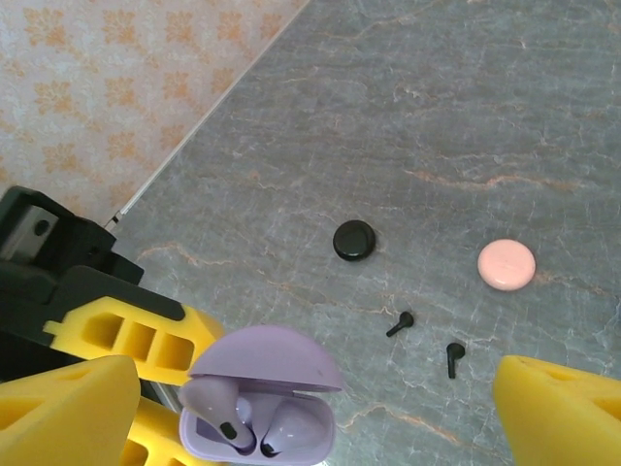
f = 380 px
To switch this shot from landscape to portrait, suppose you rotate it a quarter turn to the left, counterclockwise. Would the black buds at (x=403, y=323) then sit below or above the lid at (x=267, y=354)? above
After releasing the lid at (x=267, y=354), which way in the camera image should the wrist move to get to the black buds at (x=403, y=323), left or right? right
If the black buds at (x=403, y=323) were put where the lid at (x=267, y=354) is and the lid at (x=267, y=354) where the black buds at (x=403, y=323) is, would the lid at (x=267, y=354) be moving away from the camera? yes
